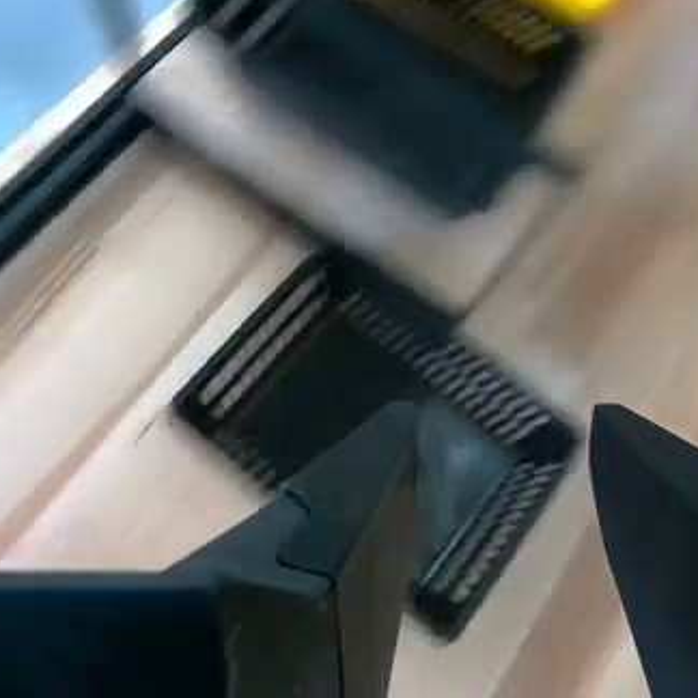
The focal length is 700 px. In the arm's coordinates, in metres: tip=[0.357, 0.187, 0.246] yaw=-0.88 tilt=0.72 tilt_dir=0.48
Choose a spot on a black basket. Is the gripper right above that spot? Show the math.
Black basket: pixel (345, 345)
Spot straight below the gripper: (380, 532)
Error right in the picture ≈ -0.022 m
Error up in the picture ≈ 0.093 m
Picture right, in the arm's axes = (cos(yaw), sin(yaw)) = (cos(-0.88), sin(-0.88)) = (0.637, -0.771)
Picture up, in the arm's axes = (-sin(yaw), cos(yaw)) = (0.771, 0.637)
Move = error right * picture right + error up * picture up = -0.022 * (0.637, -0.771) + 0.093 * (0.771, 0.637) = (0.058, 0.076) m
New position = tip + move = (0.357, 0.187) + (0.058, 0.076) = (0.415, 0.263) m
Length of the move = sqrt(0.058^2 + 0.076^2) = 0.096 m
Lined up (within 0.02 m)? 0.096 >= 0.02, so no
